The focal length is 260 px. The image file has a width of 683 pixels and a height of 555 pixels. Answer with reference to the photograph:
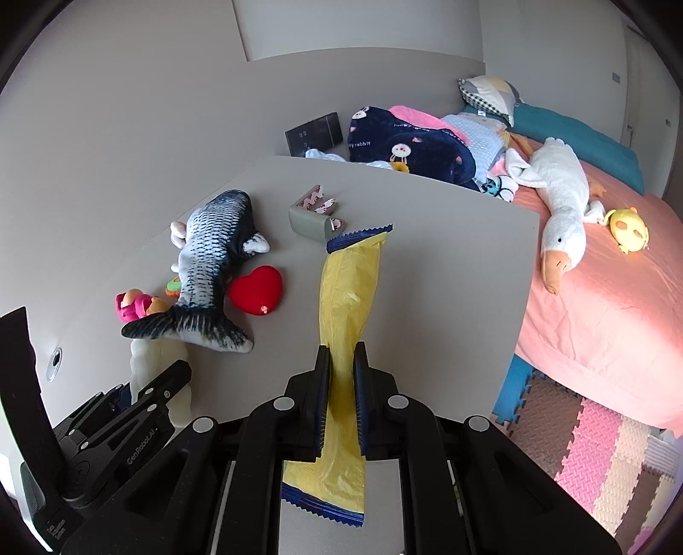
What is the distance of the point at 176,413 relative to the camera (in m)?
0.140

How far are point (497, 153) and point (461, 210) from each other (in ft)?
2.352

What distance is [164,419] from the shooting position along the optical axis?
105 mm

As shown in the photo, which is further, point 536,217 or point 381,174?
point 381,174

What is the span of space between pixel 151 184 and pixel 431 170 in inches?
19.84

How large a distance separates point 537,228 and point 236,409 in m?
0.347

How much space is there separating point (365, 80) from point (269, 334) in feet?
2.442

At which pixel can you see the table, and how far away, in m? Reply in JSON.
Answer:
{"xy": [427, 256], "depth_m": 0.231}

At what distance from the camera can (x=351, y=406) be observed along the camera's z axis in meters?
0.101

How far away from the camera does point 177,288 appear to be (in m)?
0.225

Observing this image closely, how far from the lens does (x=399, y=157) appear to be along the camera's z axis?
48.8 cm

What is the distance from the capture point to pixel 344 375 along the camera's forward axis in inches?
4.21

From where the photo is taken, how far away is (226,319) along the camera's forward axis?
19.2 centimetres

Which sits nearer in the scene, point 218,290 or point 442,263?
point 218,290

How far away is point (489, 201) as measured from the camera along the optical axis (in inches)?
10.83

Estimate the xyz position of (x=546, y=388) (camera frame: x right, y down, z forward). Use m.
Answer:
(0.778, 0.386, 0.715)

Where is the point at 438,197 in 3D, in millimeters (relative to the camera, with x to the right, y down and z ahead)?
(118, -110, 292)

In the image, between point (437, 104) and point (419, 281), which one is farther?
point (437, 104)
